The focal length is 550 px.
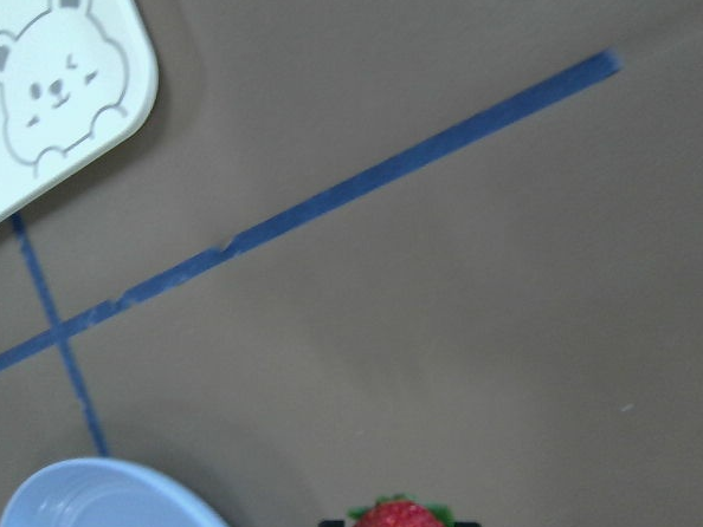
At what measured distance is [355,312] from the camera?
0.831 feet

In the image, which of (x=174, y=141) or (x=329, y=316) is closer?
(x=329, y=316)

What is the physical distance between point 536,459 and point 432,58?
17.4cm

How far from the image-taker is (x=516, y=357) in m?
0.228

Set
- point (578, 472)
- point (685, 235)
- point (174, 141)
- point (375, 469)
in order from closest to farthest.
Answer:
point (685, 235), point (578, 472), point (375, 469), point (174, 141)

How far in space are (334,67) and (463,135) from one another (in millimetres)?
67

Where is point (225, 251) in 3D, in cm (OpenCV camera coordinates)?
(-6.4, -0.6, 27.6)

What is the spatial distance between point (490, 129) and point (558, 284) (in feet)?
0.225

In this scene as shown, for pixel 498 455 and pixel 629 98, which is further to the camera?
pixel 498 455

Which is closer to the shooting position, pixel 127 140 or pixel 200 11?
pixel 200 11

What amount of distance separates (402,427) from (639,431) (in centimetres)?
9.7

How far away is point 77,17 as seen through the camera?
0.294 meters

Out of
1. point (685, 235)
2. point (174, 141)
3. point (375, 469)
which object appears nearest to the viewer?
point (685, 235)

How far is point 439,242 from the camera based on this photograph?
23.5 centimetres

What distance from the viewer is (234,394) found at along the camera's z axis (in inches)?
11.14

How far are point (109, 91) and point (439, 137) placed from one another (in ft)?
0.593

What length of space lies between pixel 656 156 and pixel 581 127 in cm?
2.9

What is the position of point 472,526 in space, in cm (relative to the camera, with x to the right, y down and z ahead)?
(3.3, 7.1, 14.8)

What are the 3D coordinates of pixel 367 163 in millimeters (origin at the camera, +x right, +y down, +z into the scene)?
(7, -45, 244)

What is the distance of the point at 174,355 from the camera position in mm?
296

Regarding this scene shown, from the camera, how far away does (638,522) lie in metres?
0.217

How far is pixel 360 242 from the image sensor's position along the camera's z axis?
0.817 ft

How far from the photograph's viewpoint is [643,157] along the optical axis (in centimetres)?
20.3
